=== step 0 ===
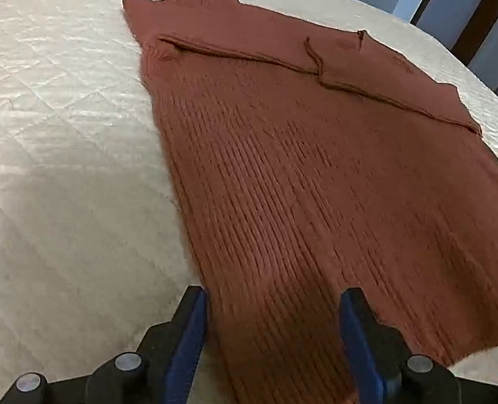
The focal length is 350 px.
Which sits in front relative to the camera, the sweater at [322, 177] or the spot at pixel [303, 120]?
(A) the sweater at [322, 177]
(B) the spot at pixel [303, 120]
A
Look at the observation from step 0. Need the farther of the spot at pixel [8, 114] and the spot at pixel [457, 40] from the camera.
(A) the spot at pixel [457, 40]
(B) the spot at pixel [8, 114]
A
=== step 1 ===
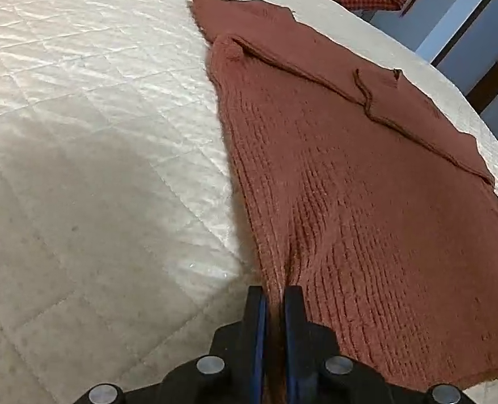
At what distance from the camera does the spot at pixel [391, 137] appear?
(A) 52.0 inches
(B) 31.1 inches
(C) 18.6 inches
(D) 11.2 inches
D
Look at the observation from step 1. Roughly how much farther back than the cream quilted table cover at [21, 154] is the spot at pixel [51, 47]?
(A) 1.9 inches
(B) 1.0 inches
A
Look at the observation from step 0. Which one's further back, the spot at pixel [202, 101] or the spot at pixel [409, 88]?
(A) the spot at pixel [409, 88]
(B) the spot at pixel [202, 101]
A
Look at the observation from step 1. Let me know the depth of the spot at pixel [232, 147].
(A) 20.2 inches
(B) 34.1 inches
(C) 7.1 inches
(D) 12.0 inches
C
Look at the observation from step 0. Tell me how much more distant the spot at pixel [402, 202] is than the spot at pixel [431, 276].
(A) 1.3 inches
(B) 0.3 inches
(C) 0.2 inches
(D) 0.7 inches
A
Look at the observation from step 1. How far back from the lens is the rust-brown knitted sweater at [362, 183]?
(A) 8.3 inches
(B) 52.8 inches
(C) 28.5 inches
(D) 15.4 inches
A
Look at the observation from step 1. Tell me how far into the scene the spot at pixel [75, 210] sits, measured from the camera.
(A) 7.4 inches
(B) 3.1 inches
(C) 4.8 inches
C
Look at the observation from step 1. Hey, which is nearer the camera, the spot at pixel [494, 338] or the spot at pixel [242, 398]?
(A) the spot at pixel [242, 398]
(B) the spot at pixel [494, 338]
A
